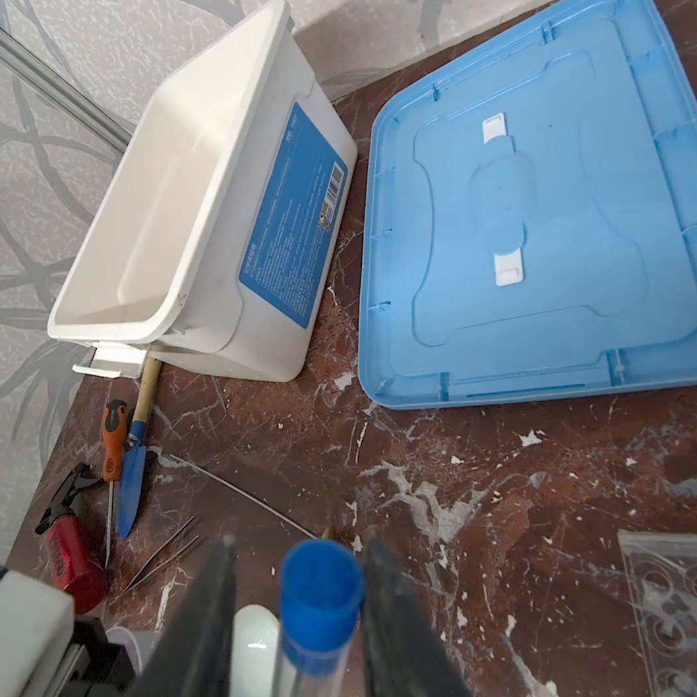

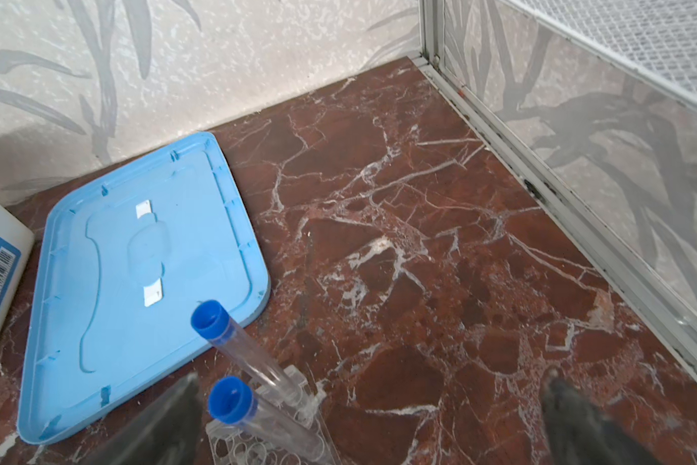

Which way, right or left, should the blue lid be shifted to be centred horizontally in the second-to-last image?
left
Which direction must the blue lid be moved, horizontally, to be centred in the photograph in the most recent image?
right
